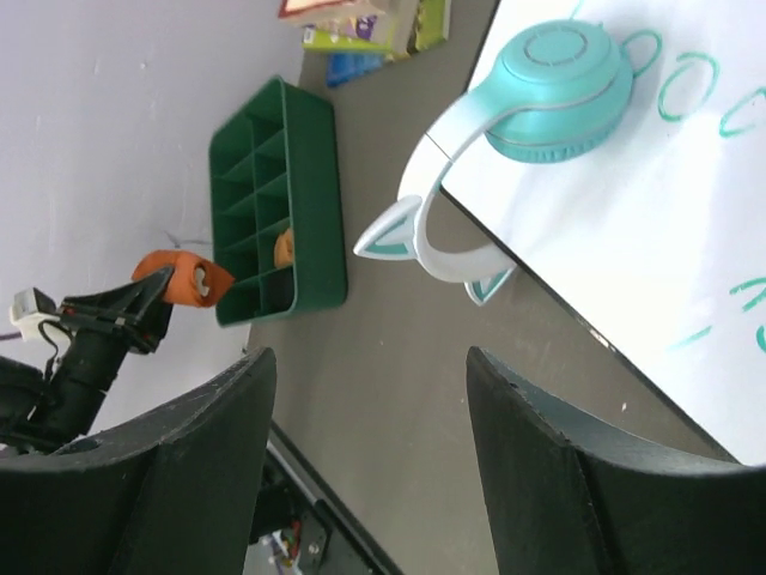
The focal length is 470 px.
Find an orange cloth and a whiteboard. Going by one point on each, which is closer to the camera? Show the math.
Orange cloth: pixel (182, 292), depth ≈ 54.3 cm
Whiteboard: pixel (644, 230), depth ≈ 29.1 cm
Comparison: 29.1 < 54.3
Closer to the camera: whiteboard
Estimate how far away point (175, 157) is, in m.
0.72
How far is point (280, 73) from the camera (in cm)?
76.5
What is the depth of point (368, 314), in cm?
58.0
